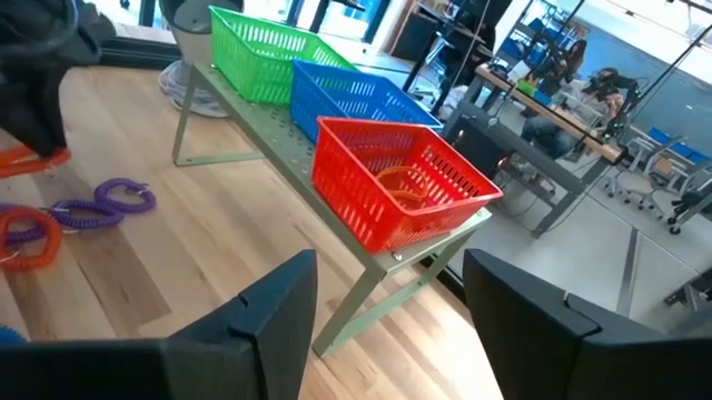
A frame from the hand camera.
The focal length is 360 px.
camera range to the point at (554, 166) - 110 in
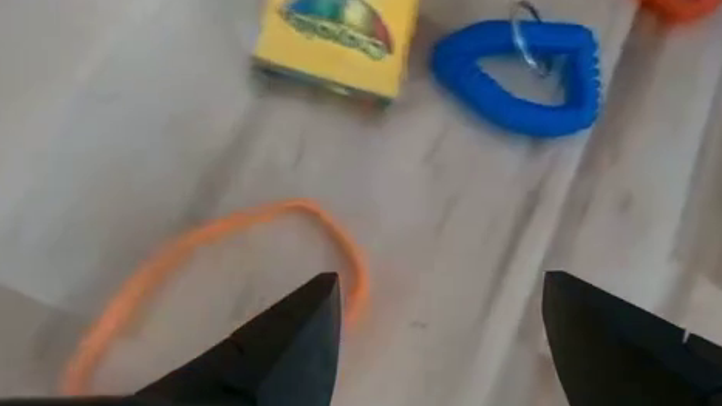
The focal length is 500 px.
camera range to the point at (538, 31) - 6 in
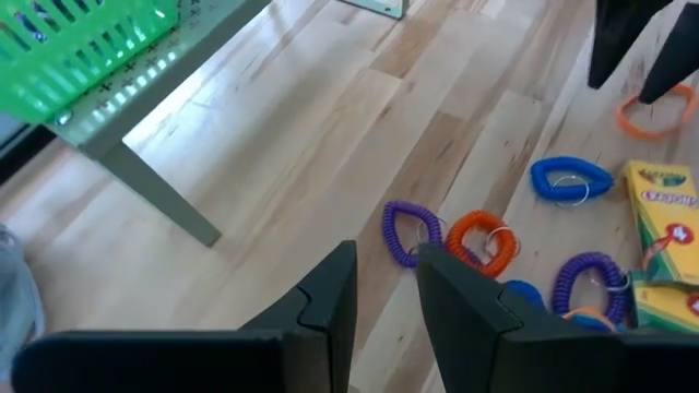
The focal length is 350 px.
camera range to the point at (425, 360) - 9 in
